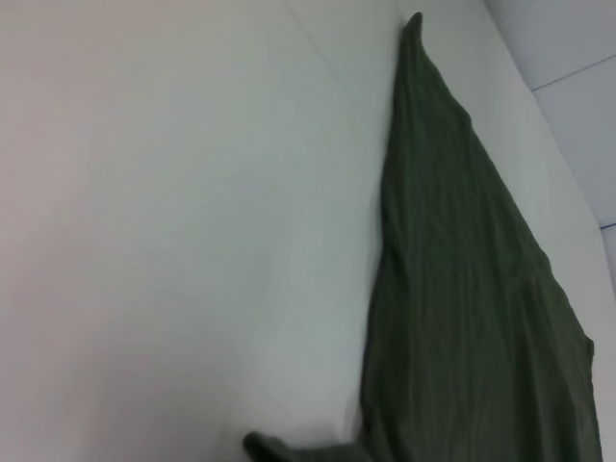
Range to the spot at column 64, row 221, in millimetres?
The spot at column 64, row 221 appears at a camera distance of 189 millimetres.
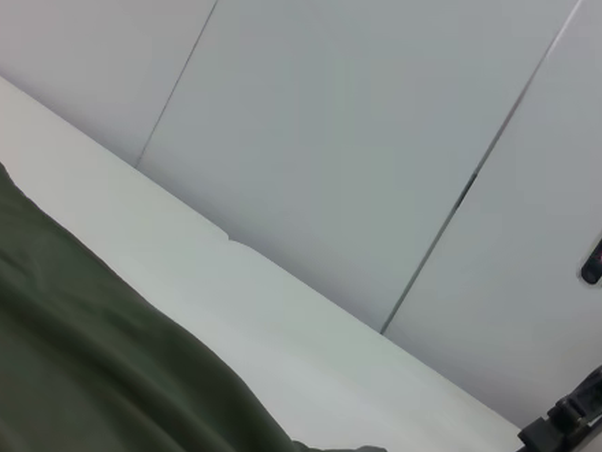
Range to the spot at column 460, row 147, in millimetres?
The spot at column 460, row 147 appears at a camera distance of 907 millimetres.
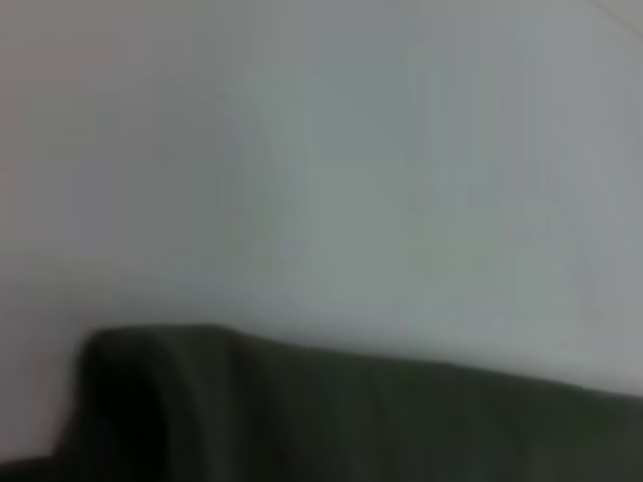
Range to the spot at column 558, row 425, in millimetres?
The spot at column 558, row 425 appears at a camera distance of 317 millimetres.
